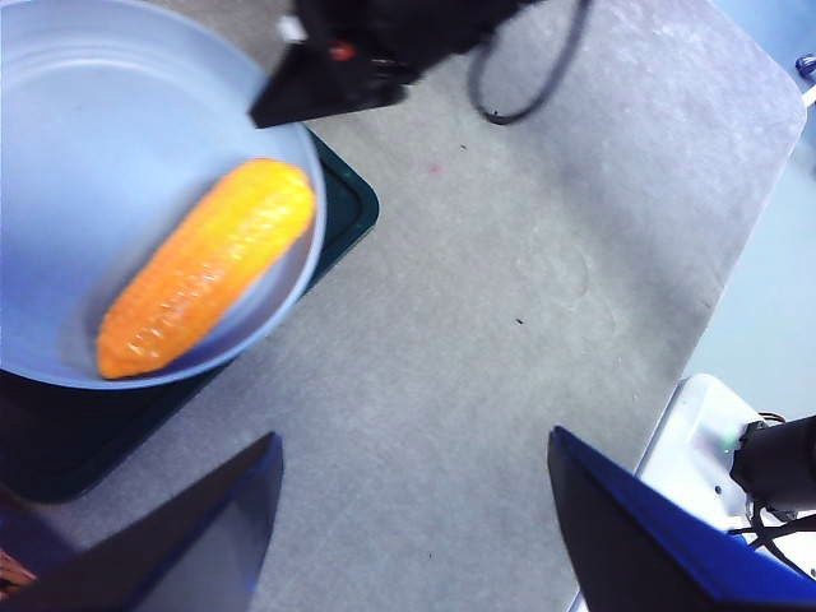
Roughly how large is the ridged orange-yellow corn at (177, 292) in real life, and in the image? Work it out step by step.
Actual size ≈ 14.3 cm
Opposite edges: (101, 372), (297, 168)
Apparent size = √((297 − 101)² + (372 − 168)²) = 283 px
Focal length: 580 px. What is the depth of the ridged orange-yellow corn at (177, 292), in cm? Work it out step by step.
Depth = focal length × actual size / apparent size = 580 × 14.3 / 283 = 29.3 cm
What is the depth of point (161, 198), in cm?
31.1
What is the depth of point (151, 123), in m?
0.310
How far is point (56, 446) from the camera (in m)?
0.286
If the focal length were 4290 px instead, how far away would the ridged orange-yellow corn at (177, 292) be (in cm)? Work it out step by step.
Depth = focal length × actual size / apparent size = 4290 × 14.3 / 283 = 216.8 cm
